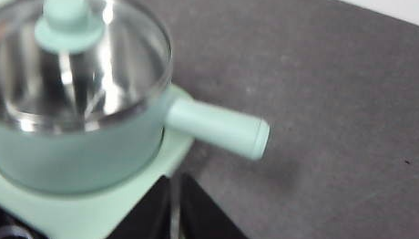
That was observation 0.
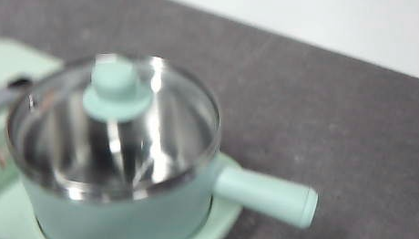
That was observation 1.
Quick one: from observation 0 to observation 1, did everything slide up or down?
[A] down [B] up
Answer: A
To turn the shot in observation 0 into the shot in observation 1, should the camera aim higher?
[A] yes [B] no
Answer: A
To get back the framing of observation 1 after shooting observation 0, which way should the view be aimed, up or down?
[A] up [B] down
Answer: A
